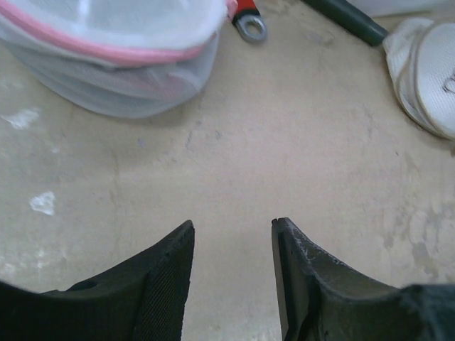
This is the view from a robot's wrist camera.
Determine whether the laundry bag at (120, 55) is positioned to the right of the gripper in the frame. Yes or no?
no

would 1 inch of forward travel leave the gripper short of the laundry bag at (120, 55)
Yes or no?
yes

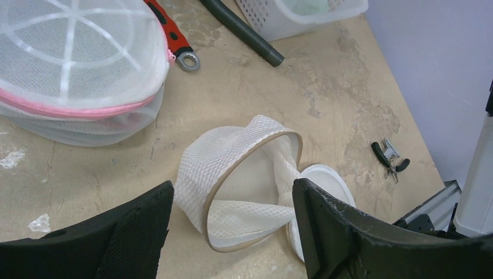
Determine whether the laundry bag at (84, 56) is positioned to the right of the gripper in the frame. Yes or no?
no

would 5.5 inches of forward travel leave the gripper short of the basket at (274, 21)
Yes or no?
yes

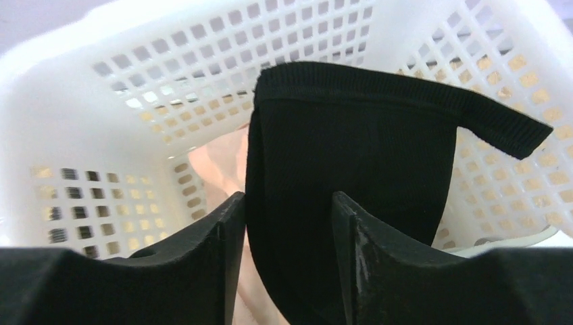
Determine whether the white basket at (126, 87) is positioned to the right of the gripper in the frame. Yes or no?
no

would 0.8 inches of forward travel leave the gripper short of the white basket
Yes or no?
yes

